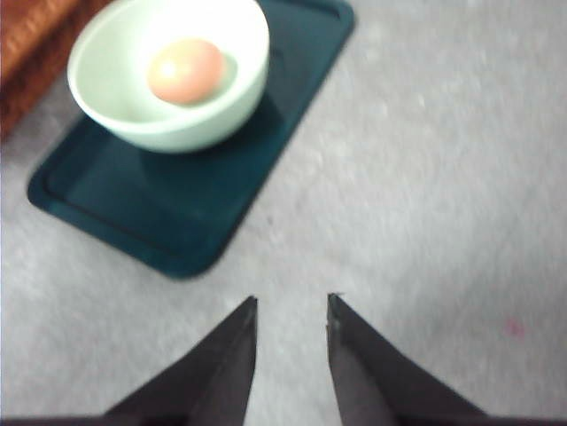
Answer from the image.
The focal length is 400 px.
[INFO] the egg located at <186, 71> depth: 28.3 centimetres
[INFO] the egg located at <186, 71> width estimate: 5.4 centimetres
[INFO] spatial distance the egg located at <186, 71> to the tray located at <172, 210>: 9.8 centimetres
